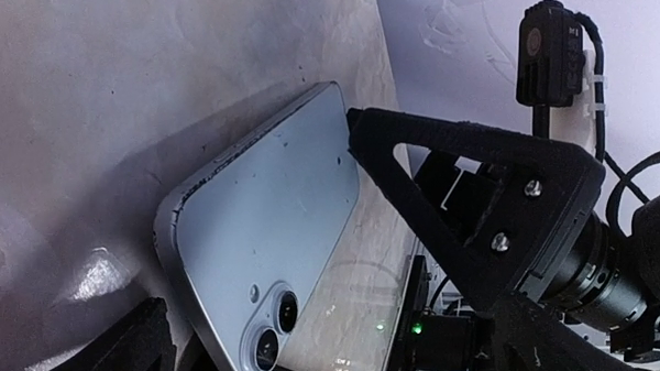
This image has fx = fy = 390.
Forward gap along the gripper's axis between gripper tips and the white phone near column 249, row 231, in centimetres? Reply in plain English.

The axial distance from the jaws to the white phone near column 249, row 231 is 2.7 cm.

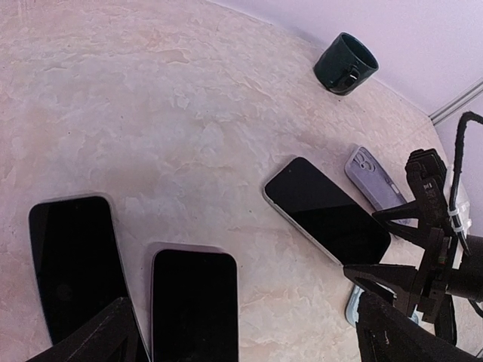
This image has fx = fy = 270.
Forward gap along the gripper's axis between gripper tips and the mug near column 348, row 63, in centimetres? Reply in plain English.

The axial distance from the jaws to the mug near column 348, row 63 is 35.4 cm.

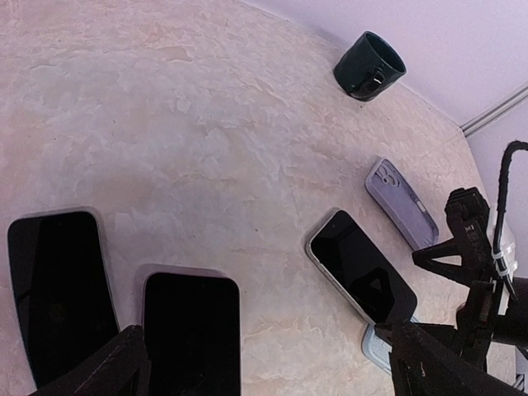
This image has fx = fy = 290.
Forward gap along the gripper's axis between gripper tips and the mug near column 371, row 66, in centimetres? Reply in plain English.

The axial distance from the jaws to the mug near column 371, row 66 is 34.7 cm.

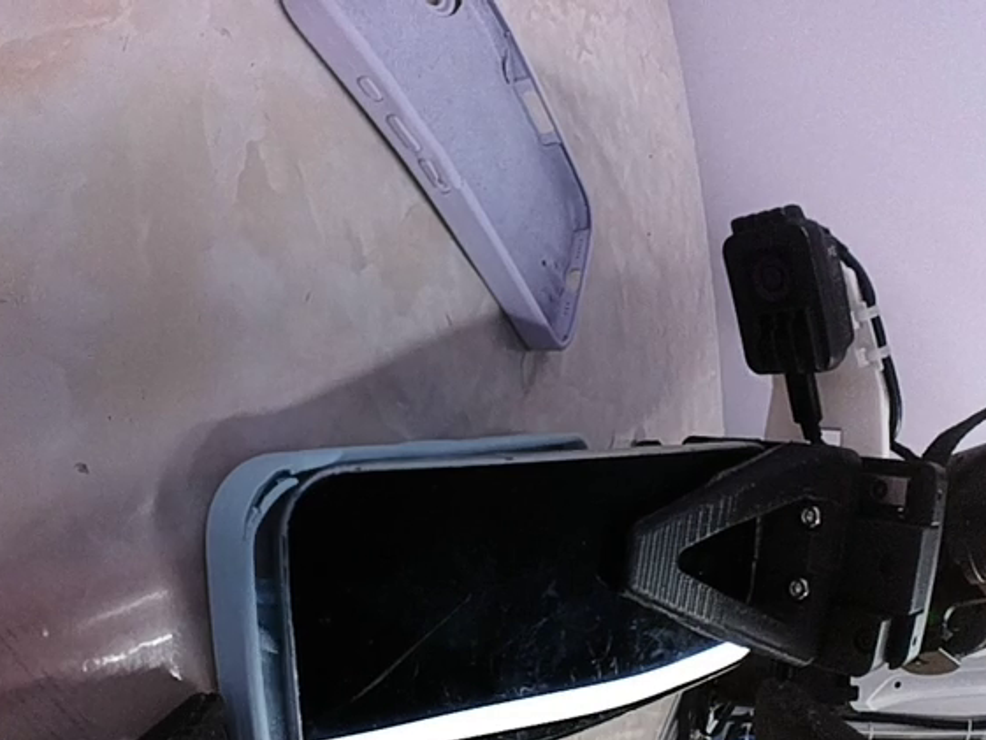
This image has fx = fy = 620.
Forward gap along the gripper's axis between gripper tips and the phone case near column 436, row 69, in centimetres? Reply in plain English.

The axial distance from the jaws to the phone case near column 436, row 69 is 11.9 cm.

